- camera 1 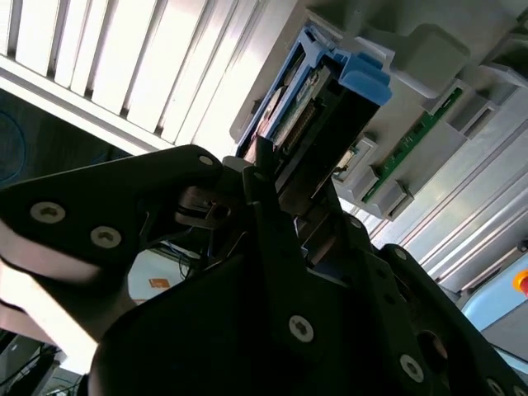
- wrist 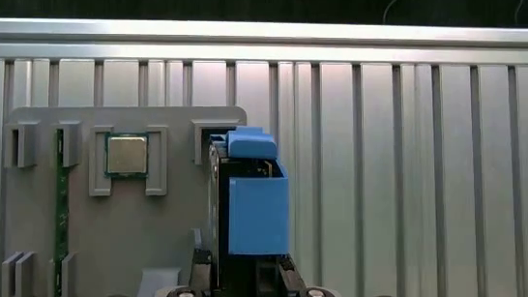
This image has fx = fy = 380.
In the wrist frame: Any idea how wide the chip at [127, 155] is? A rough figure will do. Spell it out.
three centimetres
